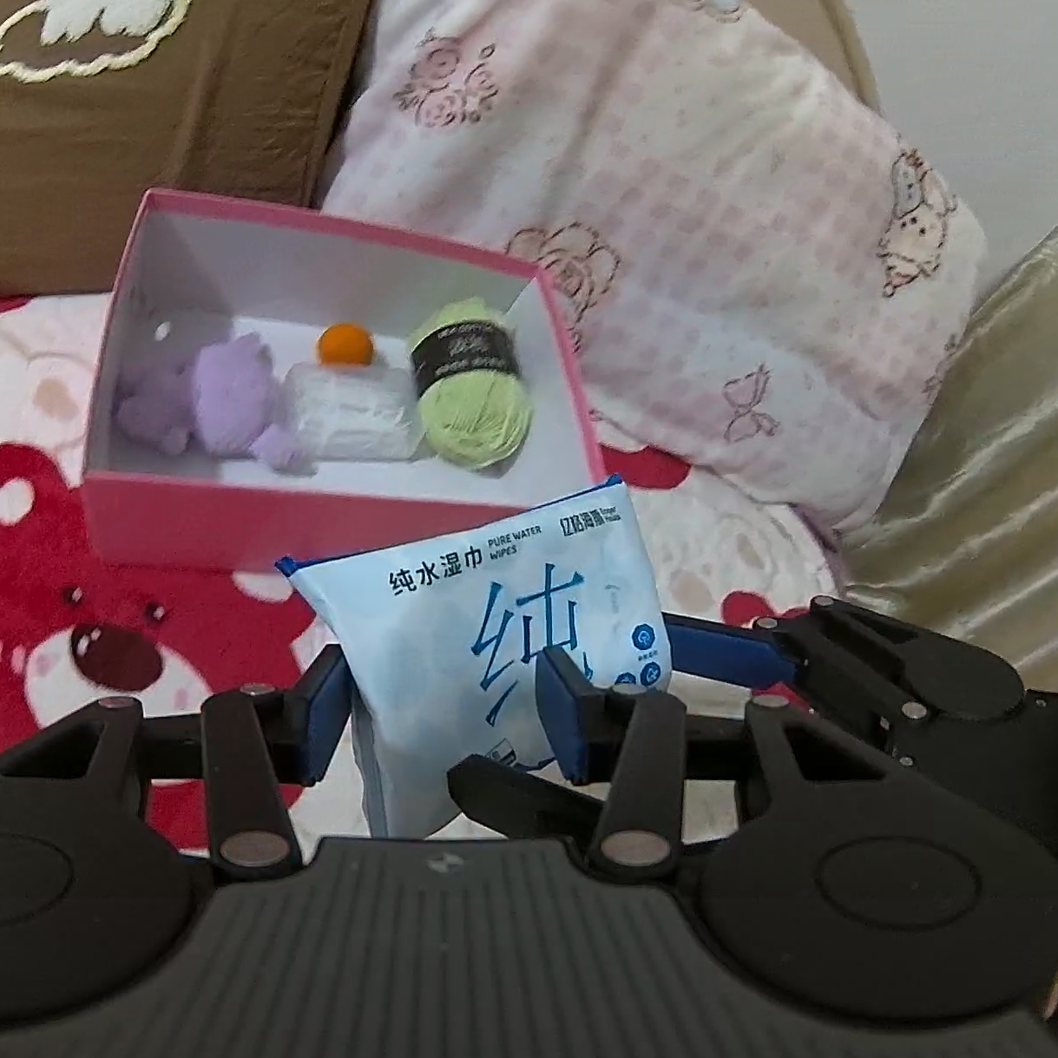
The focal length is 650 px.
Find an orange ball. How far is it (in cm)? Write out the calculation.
Location: (345, 344)
Edges: (317, 344), (372, 344)
Apparent size = 372 − 317 = 55 px
Actual size ≈ 3.9 cm
Depth = focal length × actual size ÷ apparent size = 650 × 3.9 ÷ 55 = 46.1 cm
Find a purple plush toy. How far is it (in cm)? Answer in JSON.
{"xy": [219, 398], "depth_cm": 37.5}
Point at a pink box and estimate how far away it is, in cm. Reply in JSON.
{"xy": [209, 269], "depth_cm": 40.3}
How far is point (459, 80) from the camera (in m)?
0.368
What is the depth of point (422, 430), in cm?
44.2
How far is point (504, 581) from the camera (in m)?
0.158
